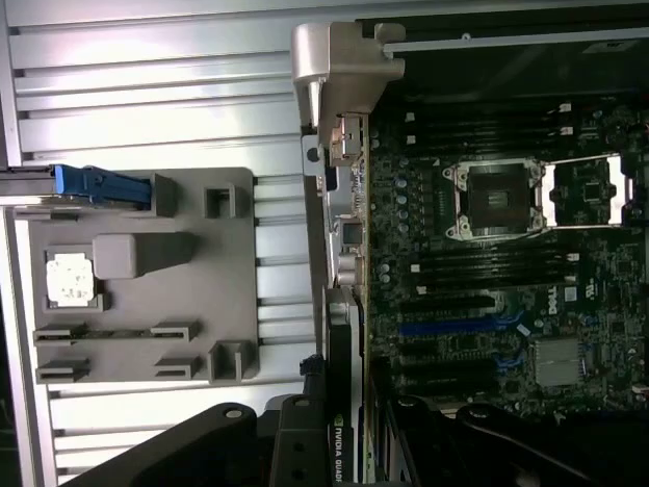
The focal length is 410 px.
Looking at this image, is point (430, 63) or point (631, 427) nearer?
point (430, 63)

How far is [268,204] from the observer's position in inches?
15.83

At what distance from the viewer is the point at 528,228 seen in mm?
384

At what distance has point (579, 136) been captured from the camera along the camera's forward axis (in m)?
0.383

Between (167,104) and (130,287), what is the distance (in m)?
0.182

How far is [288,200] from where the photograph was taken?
1.318ft

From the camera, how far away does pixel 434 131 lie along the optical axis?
0.378m

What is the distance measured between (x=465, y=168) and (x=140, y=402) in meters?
0.393

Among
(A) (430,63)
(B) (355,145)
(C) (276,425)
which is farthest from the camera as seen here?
(A) (430,63)

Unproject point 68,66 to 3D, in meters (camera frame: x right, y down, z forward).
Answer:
(-0.249, -0.172, 0.395)

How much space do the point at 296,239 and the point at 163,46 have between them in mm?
226

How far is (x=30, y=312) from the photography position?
1.319 feet

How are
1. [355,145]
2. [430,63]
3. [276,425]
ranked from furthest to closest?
[430,63], [355,145], [276,425]

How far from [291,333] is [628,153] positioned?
0.366 metres

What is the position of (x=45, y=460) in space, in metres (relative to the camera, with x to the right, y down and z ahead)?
(-0.286, 0.222, 0.411)

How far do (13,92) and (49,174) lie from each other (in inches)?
9.02

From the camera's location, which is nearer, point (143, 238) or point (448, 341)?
point (143, 238)

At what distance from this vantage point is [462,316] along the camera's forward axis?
388 millimetres

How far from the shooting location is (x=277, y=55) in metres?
0.394

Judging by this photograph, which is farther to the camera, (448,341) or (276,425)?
(448,341)

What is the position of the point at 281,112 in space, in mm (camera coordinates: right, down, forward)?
(-42, -126, 397)

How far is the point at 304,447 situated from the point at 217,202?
1.054 feet

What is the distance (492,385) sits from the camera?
0.391 m
